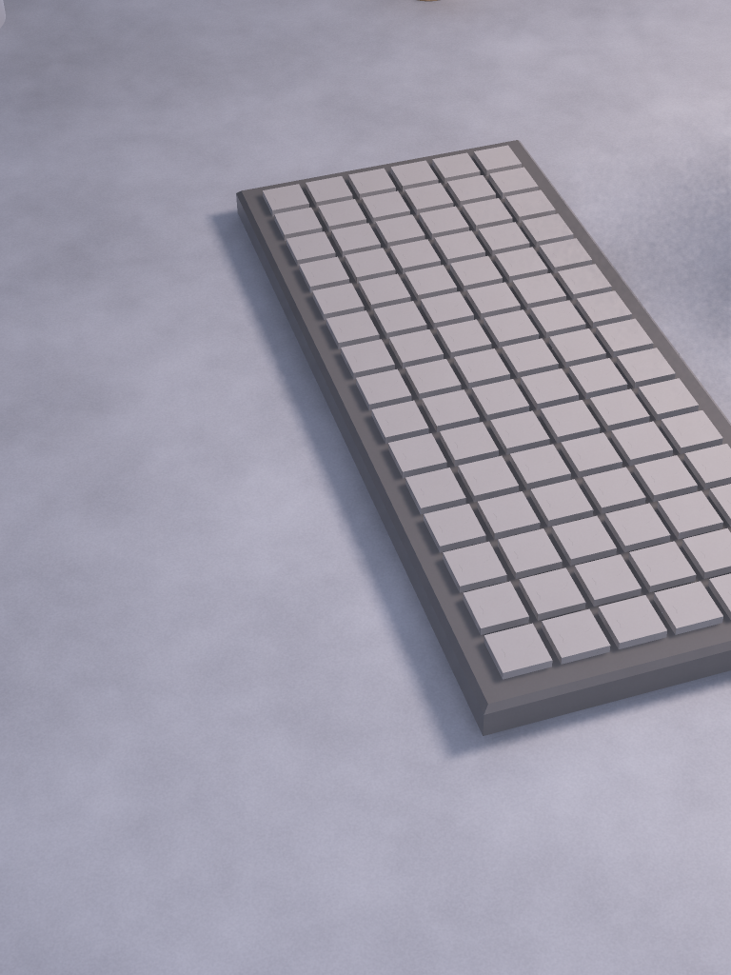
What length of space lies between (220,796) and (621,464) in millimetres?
182

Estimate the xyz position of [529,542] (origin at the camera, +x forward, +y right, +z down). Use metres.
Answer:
(0.530, 0.053, 0.018)

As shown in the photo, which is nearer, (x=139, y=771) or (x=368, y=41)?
(x=139, y=771)

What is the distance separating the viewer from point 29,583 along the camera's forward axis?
1.785ft

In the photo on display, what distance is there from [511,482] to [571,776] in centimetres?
11.2

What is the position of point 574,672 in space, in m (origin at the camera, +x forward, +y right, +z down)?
(0.493, 0.063, 0.056)

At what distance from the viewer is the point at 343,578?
0.54 m

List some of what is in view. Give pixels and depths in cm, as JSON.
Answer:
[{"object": "keyboard", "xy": [511, 427], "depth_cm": 57.2}]

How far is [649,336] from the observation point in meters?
0.61

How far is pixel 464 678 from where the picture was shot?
497 millimetres

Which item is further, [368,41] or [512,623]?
[368,41]

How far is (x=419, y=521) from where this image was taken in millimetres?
542

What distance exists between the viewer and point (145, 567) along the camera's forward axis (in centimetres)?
54.9

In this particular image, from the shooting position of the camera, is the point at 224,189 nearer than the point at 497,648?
No

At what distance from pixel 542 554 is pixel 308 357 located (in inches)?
5.62

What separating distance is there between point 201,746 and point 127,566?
3.26 inches

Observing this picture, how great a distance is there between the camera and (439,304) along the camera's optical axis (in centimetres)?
62.6

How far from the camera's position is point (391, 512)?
1.795 feet
